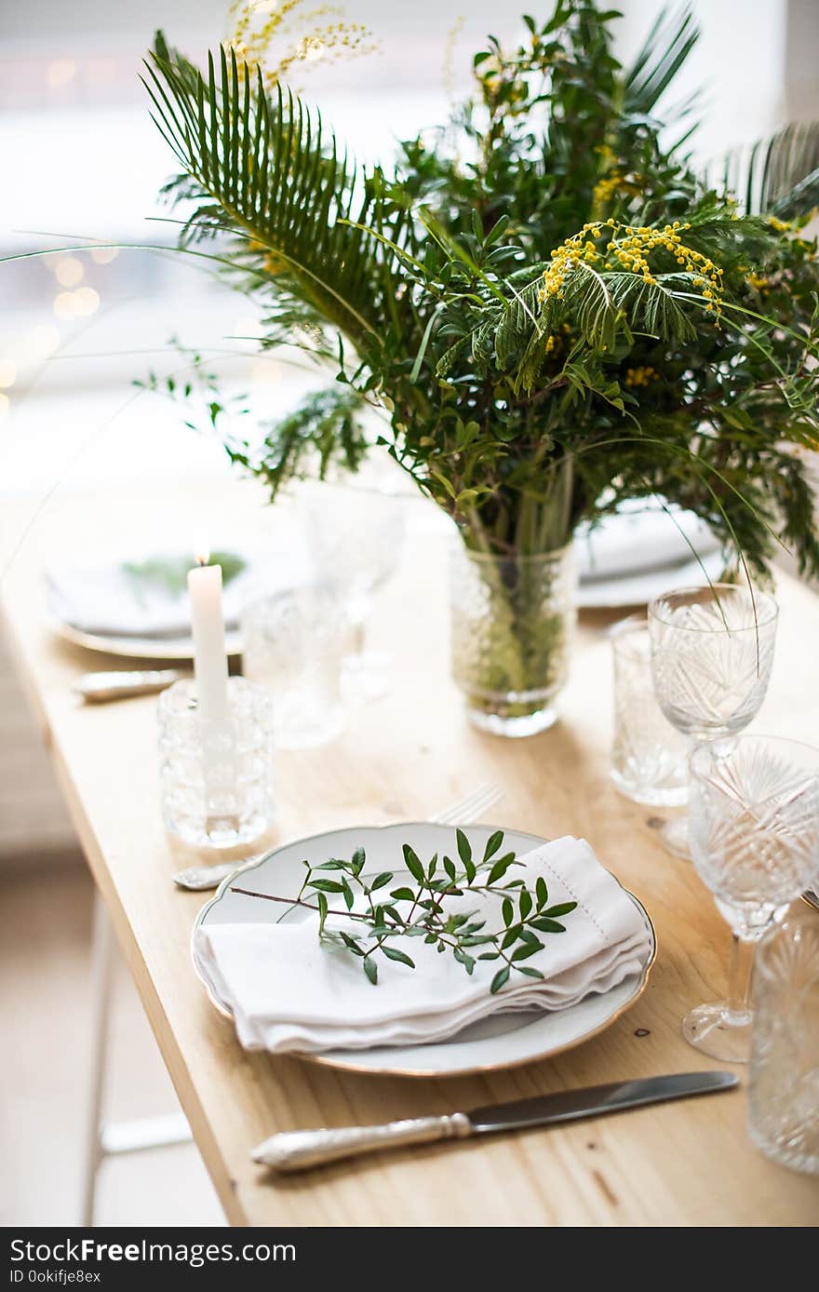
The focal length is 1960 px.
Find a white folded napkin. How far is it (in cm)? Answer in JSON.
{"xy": [436, 988], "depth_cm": 94.8}
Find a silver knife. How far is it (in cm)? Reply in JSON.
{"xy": [483, 1119], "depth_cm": 90.6}
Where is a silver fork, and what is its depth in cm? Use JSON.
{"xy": [445, 816], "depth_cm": 116.0}
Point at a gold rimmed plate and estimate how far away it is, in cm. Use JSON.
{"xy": [466, 1043], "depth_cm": 93.3}
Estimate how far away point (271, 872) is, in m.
1.054
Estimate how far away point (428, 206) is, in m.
1.179
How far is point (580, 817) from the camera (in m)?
1.166
